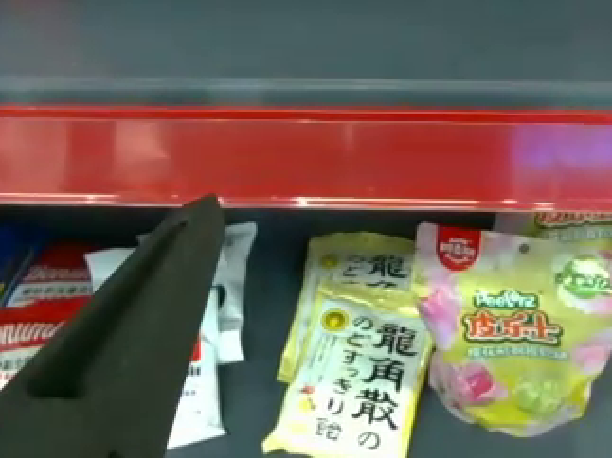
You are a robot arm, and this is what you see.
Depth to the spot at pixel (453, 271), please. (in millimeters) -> 482
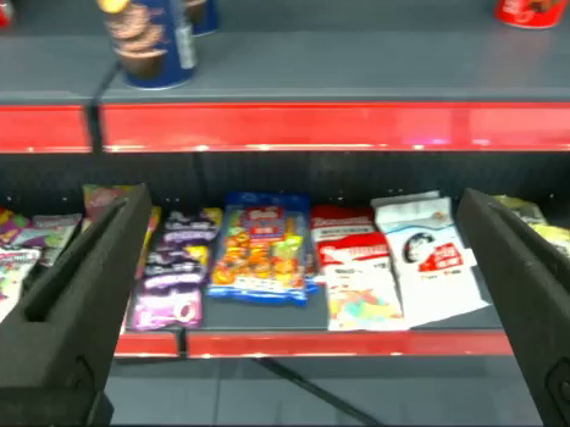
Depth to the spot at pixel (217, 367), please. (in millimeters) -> 968
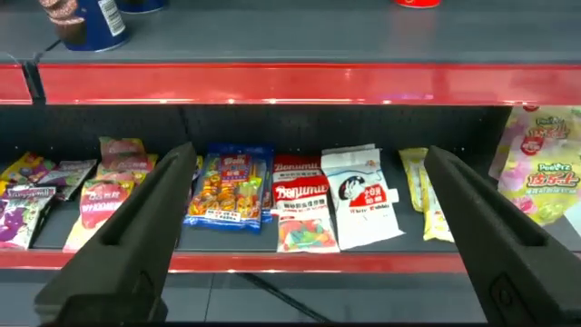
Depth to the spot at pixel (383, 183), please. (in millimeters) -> 649
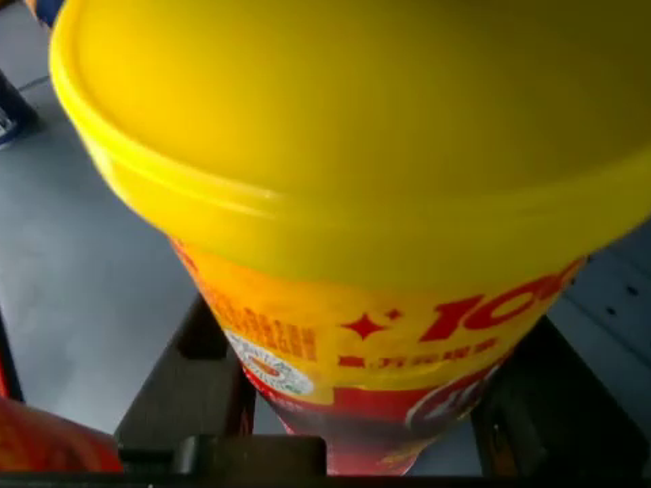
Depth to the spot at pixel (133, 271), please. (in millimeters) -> 290
